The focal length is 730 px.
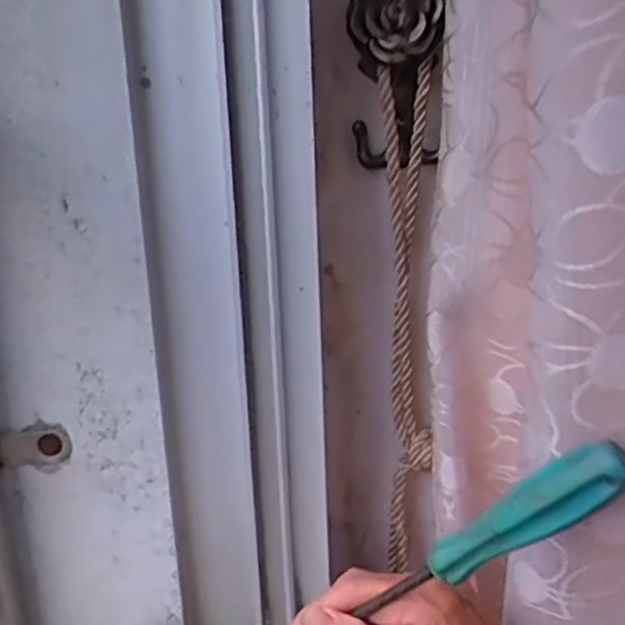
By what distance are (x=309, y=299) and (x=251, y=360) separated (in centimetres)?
4.8

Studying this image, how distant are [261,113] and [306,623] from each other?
0.25 meters

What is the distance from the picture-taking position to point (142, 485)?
0.43 meters

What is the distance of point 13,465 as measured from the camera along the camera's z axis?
42.7cm

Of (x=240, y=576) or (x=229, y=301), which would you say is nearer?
(x=229, y=301)

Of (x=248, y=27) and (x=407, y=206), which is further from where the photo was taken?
(x=407, y=206)

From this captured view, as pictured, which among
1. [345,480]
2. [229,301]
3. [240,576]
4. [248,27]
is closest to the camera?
[248,27]

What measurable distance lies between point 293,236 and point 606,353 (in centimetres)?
15.7

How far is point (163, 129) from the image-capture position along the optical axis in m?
0.36

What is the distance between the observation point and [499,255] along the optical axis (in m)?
0.38

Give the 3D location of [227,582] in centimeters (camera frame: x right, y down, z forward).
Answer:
(-4.9, 15.6, 42.0)

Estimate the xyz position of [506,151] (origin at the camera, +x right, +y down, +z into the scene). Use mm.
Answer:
(95, -79, 362)

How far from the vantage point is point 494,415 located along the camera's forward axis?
0.43 metres

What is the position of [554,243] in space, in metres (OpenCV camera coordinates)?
(0.089, -0.026, 0.271)

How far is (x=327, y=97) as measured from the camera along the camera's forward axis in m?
0.42

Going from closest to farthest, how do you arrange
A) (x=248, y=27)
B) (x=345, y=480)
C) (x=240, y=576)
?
1. (x=248, y=27)
2. (x=240, y=576)
3. (x=345, y=480)

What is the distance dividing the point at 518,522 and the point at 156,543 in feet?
0.78

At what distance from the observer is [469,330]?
16.00 inches

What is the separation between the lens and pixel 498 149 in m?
0.37

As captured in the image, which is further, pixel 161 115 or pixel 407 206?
pixel 407 206

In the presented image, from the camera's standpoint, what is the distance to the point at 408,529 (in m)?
0.48

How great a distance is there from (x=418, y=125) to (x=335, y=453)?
22.7 centimetres
